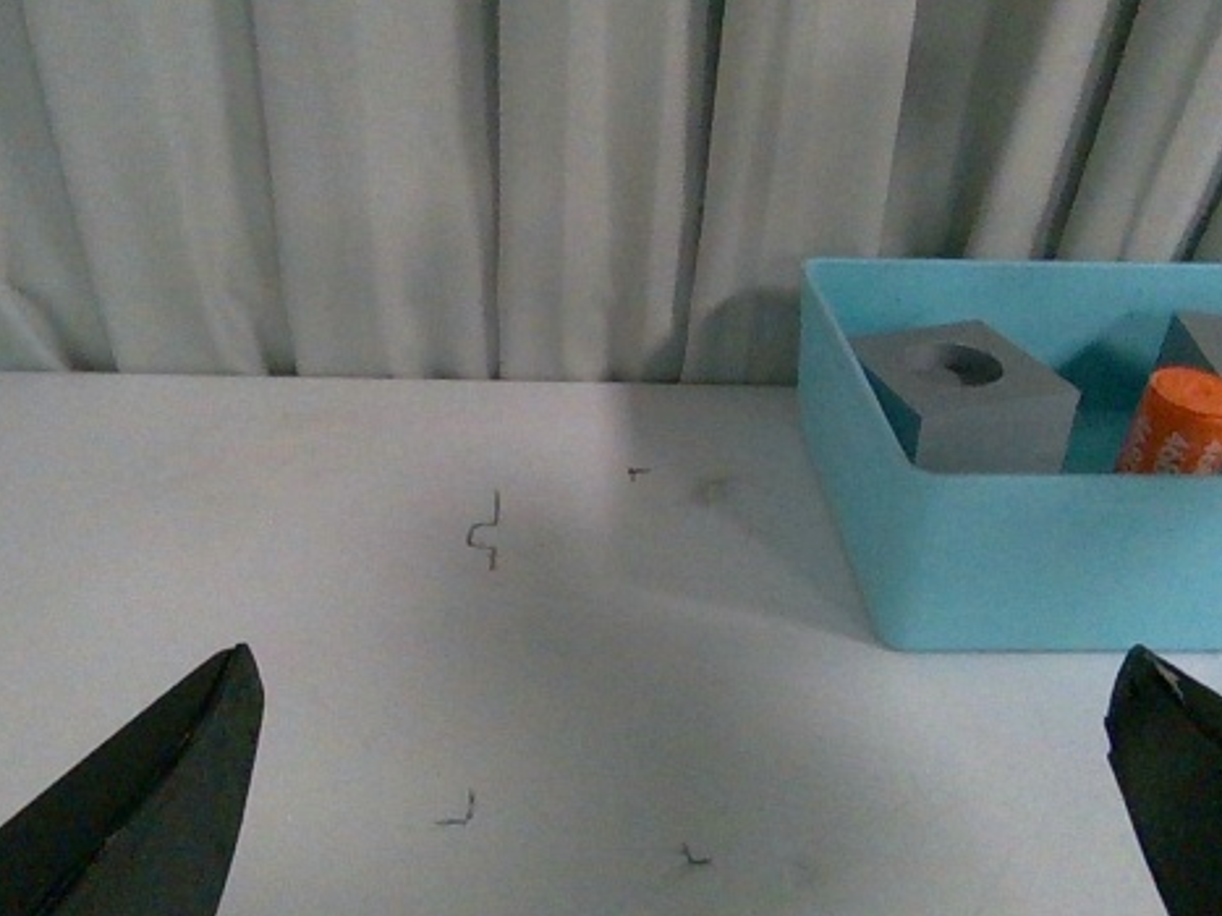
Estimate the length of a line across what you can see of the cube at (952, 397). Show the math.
Physical size: about 9.5 cm
Opposite edges: (880, 397), (1076, 397)
Size in the image = 1076 - 880 = 196 px
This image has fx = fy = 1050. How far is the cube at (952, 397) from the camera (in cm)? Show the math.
Distance = focal length * physical size / size in the image = 1050 * 9.5 / 196 = 50.9 cm
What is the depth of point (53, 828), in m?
0.074
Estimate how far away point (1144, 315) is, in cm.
63.2
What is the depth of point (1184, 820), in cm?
8.9
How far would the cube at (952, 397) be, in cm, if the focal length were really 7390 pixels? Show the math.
Distance = focal length * physical size / size in the image = 7390 * 9.5 / 196 = 358.2 cm
